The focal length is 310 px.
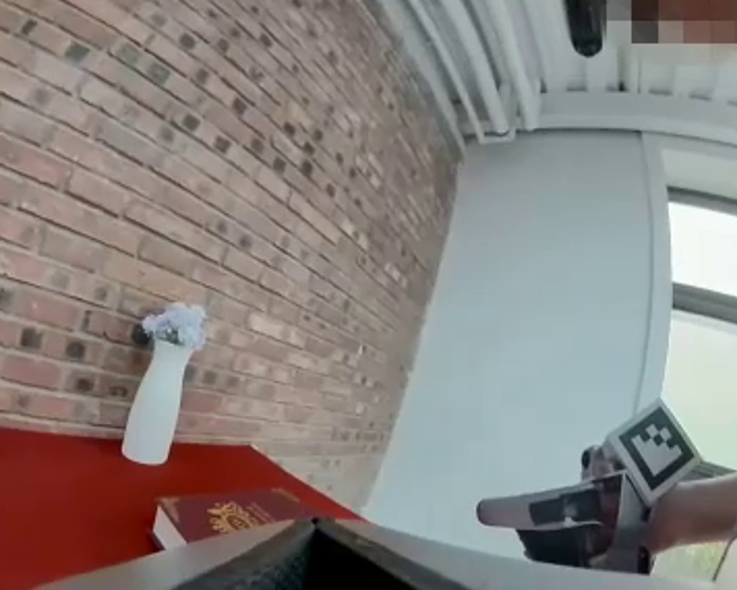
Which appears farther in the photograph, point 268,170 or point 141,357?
point 268,170

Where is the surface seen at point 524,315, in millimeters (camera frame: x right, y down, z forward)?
(754, 77, 1487)

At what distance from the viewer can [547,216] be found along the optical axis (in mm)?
1613

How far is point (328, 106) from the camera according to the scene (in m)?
0.96

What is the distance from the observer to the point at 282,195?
0.84m

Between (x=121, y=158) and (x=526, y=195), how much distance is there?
1823 millimetres

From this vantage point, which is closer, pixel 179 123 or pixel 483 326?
pixel 179 123

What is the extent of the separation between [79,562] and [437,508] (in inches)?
58.75

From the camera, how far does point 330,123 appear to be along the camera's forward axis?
97.2 cm

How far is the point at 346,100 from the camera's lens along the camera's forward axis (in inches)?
40.62

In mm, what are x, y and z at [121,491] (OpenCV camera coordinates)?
(-363, 280, 307)

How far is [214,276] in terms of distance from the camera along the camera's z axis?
0.68m

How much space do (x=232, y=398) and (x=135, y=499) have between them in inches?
16.43

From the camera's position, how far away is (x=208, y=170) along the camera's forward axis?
647 millimetres

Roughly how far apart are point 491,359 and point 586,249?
0.72 meters

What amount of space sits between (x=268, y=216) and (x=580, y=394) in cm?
140.5

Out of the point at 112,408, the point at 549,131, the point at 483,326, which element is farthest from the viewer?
the point at 549,131

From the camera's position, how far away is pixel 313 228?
944mm

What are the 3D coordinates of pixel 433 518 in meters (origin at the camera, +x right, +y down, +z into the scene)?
(0.357, 1.040, 1.258)

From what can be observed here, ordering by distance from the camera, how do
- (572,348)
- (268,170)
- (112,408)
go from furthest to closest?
(572,348)
(268,170)
(112,408)

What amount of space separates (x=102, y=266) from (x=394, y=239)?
1077 mm

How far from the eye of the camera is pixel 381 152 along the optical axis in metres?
1.23

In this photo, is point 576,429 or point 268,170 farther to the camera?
point 576,429
